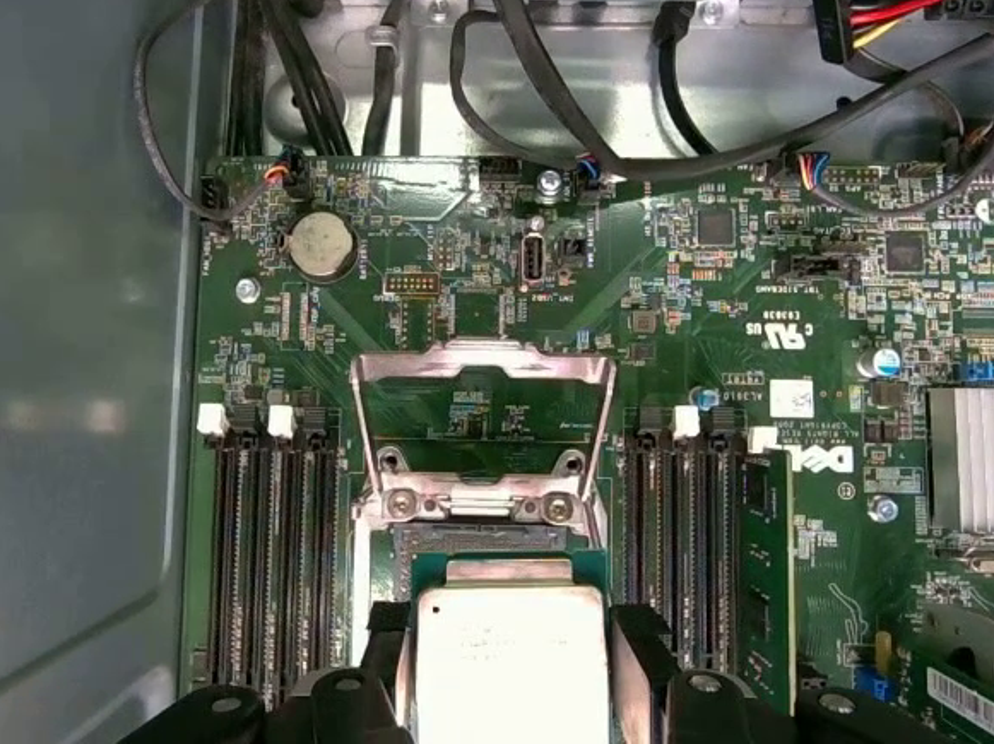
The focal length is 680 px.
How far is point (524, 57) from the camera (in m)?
0.156
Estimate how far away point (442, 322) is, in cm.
21.1
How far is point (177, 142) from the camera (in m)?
0.203
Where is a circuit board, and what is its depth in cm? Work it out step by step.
Position in the image: (777, 332)
Endpoints: (199, 433), (928, 455)
Apparent size = sqrt((928 - 199)**2 + (455 - 433)**2) = 729 px
Actual size ~ 21.7 cm
Distance = focal length * actual size / apparent size = 680 * 21.7 / 729 = 20.2 cm
